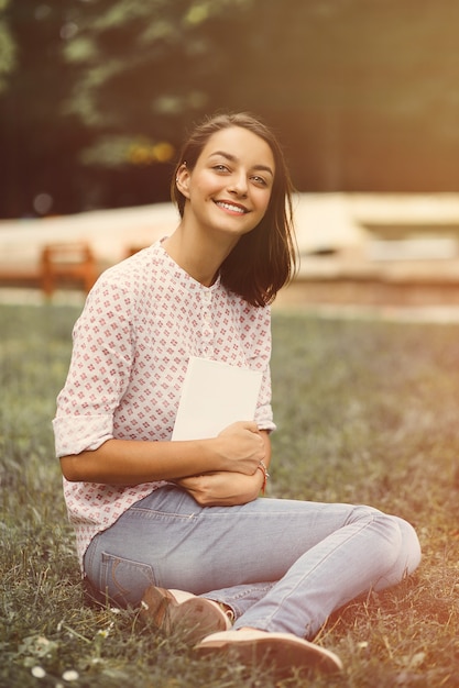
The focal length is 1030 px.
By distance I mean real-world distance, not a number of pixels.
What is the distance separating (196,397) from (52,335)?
6408mm

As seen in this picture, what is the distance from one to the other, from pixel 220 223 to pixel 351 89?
20.0m

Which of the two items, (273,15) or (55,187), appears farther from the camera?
(55,187)

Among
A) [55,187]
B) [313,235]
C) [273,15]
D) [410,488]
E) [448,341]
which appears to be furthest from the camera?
[55,187]

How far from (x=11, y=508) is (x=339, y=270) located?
8546mm

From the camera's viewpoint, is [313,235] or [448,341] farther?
[313,235]

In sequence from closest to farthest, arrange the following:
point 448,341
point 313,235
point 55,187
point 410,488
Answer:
1. point 410,488
2. point 448,341
3. point 313,235
4. point 55,187

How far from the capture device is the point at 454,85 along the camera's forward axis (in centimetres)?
2194

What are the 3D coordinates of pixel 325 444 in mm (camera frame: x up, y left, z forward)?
(-505, -480, 5160)

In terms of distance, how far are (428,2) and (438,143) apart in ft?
13.7

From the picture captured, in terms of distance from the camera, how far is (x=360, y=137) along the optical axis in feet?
82.1

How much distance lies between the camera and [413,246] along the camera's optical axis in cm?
1582

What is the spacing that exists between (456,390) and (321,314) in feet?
14.1

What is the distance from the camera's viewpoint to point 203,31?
20.9 metres

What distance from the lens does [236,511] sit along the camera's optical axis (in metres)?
2.79

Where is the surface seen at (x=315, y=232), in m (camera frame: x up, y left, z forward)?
(1.82, -1.40, 16.78)

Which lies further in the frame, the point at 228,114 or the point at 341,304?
the point at 341,304

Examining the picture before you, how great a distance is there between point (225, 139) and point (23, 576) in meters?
1.43

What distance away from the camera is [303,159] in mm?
25578

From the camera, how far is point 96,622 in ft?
8.97

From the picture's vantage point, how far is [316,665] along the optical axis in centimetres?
238

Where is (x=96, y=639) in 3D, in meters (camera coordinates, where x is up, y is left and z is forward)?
(-0.74, 0.34, 2.59)

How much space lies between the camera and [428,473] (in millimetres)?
4672
